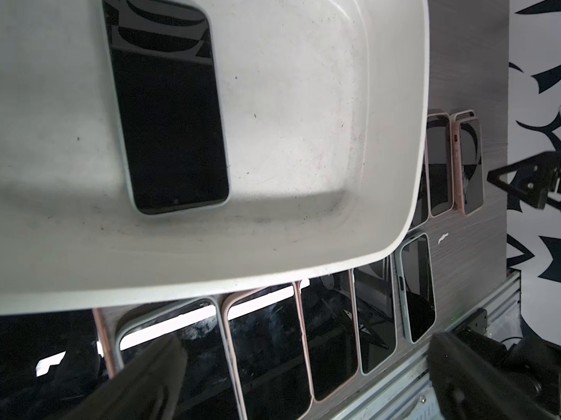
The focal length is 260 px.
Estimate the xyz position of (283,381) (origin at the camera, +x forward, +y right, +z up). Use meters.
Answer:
(0.279, 0.004, -0.167)

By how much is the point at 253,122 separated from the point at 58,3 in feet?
0.471

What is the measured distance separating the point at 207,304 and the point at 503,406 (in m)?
0.212

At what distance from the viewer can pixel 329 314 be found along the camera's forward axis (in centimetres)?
30.5

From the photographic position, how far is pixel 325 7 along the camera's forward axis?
10.27 inches

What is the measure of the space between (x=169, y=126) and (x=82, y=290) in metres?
0.122

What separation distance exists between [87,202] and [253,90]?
0.154 metres

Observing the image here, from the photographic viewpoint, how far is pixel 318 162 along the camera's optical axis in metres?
0.283

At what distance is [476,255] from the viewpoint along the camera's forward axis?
49.7 cm

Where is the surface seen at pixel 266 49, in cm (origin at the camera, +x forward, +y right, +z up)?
(24.1, -1.2, 14.0)

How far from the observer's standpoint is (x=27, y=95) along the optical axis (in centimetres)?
17.0

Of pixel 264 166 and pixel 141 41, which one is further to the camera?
pixel 264 166

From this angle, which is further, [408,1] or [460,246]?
[460,246]

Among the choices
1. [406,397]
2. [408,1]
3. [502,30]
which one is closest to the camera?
[408,1]

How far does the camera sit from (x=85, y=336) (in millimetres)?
195

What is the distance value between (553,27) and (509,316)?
0.596m

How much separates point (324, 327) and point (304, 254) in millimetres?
128

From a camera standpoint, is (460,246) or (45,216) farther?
(460,246)

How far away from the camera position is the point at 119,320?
0.677 feet

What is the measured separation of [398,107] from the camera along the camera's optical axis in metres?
0.281

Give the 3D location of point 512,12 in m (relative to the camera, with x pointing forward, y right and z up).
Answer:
(0.536, 0.516, 0.412)

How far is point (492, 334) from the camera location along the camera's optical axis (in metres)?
0.537

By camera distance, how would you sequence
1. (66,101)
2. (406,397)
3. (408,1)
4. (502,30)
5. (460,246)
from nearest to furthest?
(66,101) < (408,1) < (406,397) < (460,246) < (502,30)
